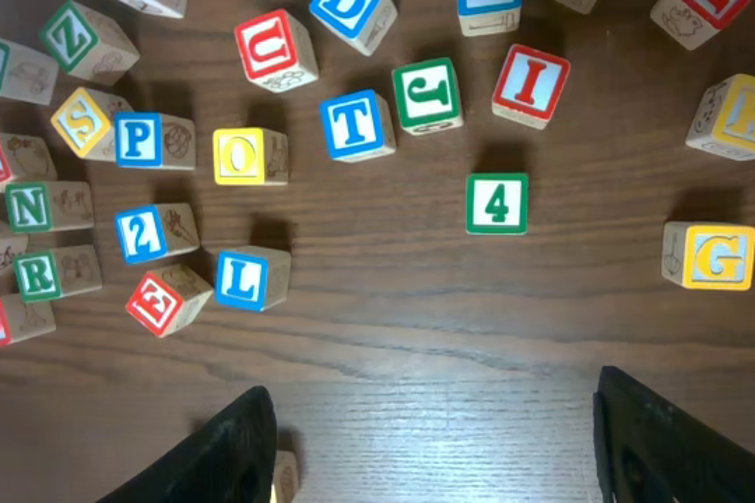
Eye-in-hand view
<question>If we only count the gripper's forward direction, how far is the wooden block at x=17, y=70 from the fingertips?
(a) 12 cm
(b) 40 cm
(c) 22 cm
(d) 74 cm</question>
<answer>c</answer>
<question>If we only count the gripper's forward direction, how far is the cube at x=708, y=249 from the fingertips?
(a) 3 cm
(b) 12 cm
(c) 7 cm
(d) 4 cm</question>
<answer>b</answer>
<question>From the hand camera, give the wooden block at x=17, y=70's vertical offset from the gripper centerline.
(a) 6 cm down
(b) 6 cm up</question>
<answer>b</answer>
<question>How big is the sideways gap from the hand to the cube at x=708, y=249, and which way?
(a) 13 cm left
(b) 13 cm right</question>
<answer>b</answer>
